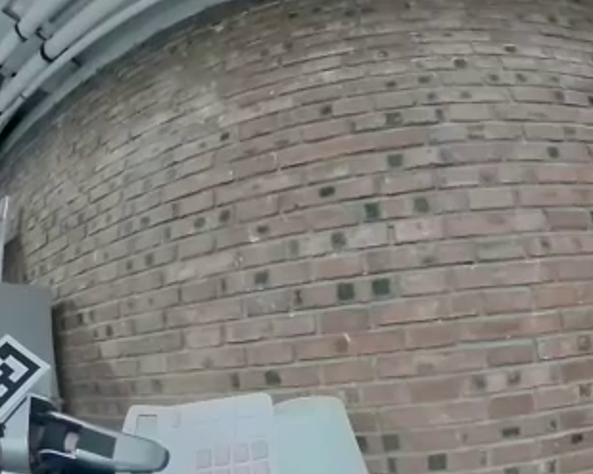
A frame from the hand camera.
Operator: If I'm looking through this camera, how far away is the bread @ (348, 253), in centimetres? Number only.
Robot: bread not found
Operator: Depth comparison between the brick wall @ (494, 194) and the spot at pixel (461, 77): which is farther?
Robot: spot at pixel (461, 77)
